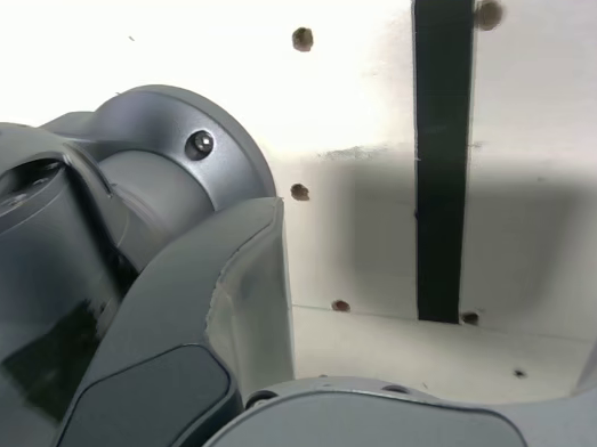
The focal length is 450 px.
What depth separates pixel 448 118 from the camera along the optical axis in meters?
0.172

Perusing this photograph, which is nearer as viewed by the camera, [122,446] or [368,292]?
[122,446]

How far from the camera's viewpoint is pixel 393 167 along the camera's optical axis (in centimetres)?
18.9

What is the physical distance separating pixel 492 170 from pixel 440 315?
0.081m

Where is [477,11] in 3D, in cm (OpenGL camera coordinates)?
(5.9, 7.0, -15.2)

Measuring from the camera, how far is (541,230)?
185 mm

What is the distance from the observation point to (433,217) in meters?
0.196

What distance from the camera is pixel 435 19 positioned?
157 millimetres

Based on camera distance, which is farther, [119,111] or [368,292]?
[368,292]

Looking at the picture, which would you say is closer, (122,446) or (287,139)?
(122,446)

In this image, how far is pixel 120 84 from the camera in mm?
208

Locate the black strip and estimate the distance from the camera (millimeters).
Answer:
(443, 151), 180 millimeters

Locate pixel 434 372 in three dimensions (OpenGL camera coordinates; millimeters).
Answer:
(75, -83, -246)

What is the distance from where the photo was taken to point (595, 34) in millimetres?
146

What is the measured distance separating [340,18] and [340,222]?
0.288ft

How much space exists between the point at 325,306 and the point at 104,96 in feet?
0.511

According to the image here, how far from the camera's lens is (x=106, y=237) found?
0.147 metres

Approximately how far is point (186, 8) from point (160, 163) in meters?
0.063
